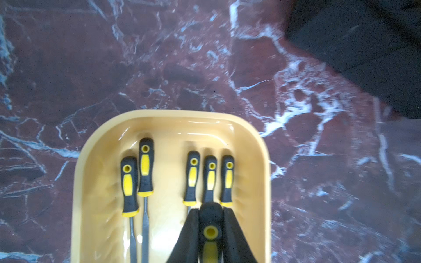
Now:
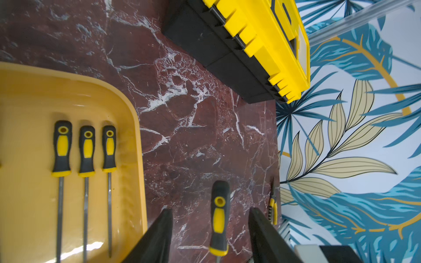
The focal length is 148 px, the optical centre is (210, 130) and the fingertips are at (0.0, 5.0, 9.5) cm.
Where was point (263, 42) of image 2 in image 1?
out of view
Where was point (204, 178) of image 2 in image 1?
[325, 227]
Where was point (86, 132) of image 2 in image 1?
[210, 163]
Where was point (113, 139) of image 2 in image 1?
[232, 171]
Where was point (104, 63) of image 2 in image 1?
[226, 86]
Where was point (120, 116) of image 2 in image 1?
[241, 146]
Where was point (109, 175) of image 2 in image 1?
[225, 209]
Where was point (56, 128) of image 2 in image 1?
[188, 160]
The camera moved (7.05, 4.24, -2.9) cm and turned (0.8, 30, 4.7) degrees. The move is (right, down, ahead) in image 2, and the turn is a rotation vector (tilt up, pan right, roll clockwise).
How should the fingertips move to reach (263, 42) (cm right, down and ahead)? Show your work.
In image 1: out of view, so can't triangulate
Depth by eye ≈ 25.5 cm
Right of the camera ≈ 9.3 cm
Down from the camera ≈ -14.3 cm
Offset = (right, down, depth) − fingertips = (9.3, -14.3, 25.5) − (0.0, 5.0, 9.5) = (9.3, -19.3, 16.0) cm
Would closing now pinch that exact spot? no
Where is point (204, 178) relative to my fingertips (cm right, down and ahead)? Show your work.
In image 1: (325, 227)
Lens distortion: small
With the camera's turn undone = (325, 227) rotated by (-0.8, -30, -4.7) degrees = (236, 204)
Parallax in x = 236 − 204 = 32 px
Pixels from centre = 236 − 210 = 26 px
Depth = (focal length × move right − pixels from centre × move ahead) ÷ parallax = (148 × 7.05 − 26 × (-2.9)) ÷ 32 = (1043.4 − (-75.4)) ÷ 32 = 1118.8 ÷ 32 = 35.0 cm
Right of the camera ≈ -1.4 cm
Down from the camera ≈ 10.7 cm
Offset = (right, down, depth) − fingertips = (-1.4, 10.7, 35.0) − (0.0, 5.0, 9.5) = (-1.4, 5.7, 25.5) cm
Would closing now pinch that exact spot? no
